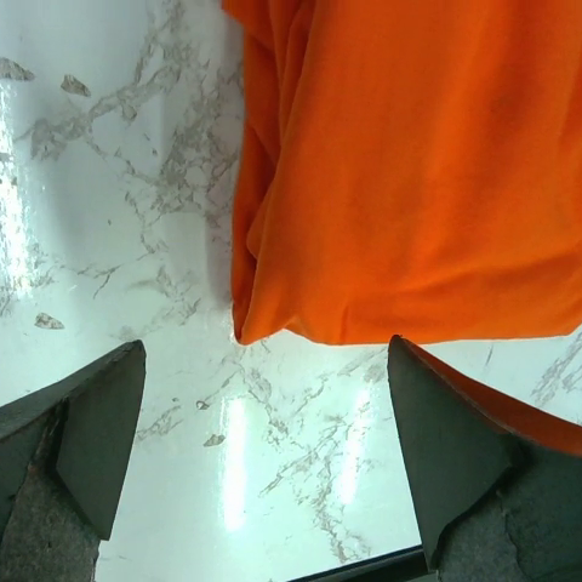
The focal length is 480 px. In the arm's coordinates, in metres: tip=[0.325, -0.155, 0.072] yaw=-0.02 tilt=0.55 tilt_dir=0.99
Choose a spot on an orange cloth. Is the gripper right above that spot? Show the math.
Orange cloth: at (445, 175)
Spot straight below the gripper: (219, 277)
Gap right in the image ≈ 0.080 m
Gap up in the image ≈ 0.045 m
Image right, in the arm's axes = (cos(yaw), sin(yaw)) = (cos(-0.02), sin(-0.02)) = (1.000, -0.020)
Image up, in the arm's axes = (-sin(yaw), cos(yaw)) = (0.020, 1.000)
Move = gap right * image right + gap up * image up = 0.080 * (1.000, -0.020) + 0.045 * (0.020, 1.000) = (0.081, 0.043) m
Goal = tip + move = (0.325, -0.155) + (0.081, 0.043) = (0.406, -0.112) m
Distance to move = sqrt(0.081^2 + 0.043^2) = 0.092 m
Lined up (within 0.02 m)? 0.092 >= 0.02, so no
